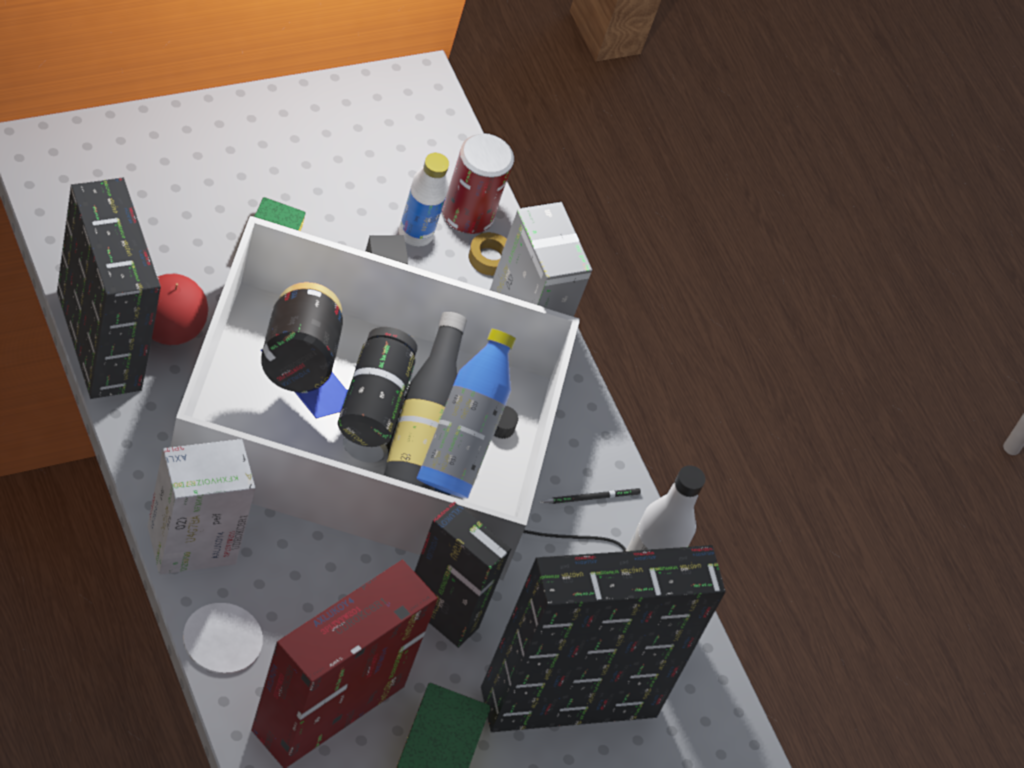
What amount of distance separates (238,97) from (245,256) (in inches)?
12.39

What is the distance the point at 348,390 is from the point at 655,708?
494 mm

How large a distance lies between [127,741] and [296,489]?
88.7cm

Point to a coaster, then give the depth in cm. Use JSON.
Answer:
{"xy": [222, 638], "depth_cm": 292.4}

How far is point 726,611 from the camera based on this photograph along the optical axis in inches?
160.53

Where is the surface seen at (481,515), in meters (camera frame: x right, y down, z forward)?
(-0.034, 0.145, 2.957)

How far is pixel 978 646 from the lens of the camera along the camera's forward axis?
4140mm

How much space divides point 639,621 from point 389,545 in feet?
1.246

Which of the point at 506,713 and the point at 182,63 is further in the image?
the point at 182,63

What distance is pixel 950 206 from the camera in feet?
15.281

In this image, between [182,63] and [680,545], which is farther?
[182,63]

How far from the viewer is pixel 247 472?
286.8 cm

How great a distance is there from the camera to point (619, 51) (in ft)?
15.325

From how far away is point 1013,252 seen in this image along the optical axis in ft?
15.182

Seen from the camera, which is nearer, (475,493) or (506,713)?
(506,713)

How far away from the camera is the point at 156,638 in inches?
151.26

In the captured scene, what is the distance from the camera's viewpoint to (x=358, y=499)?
298.4cm

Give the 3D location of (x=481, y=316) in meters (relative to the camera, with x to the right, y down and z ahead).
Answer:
(-0.036, -0.079, 3.159)
